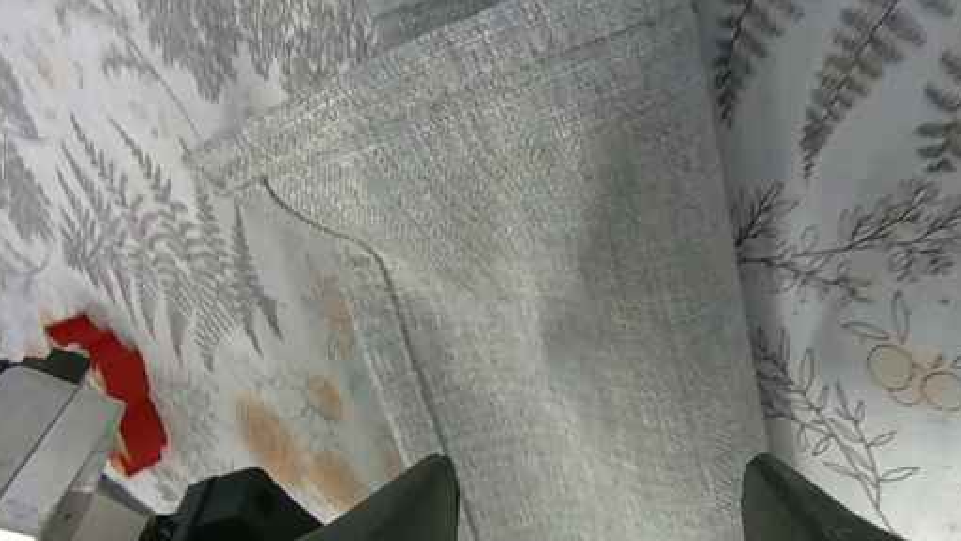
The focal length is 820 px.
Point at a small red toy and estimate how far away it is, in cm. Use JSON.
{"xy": [138, 449], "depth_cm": 37.6}
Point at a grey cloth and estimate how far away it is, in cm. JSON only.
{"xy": [498, 163], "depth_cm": 15.0}
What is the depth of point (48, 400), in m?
0.173
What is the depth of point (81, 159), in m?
0.309
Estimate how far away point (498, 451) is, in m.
0.190
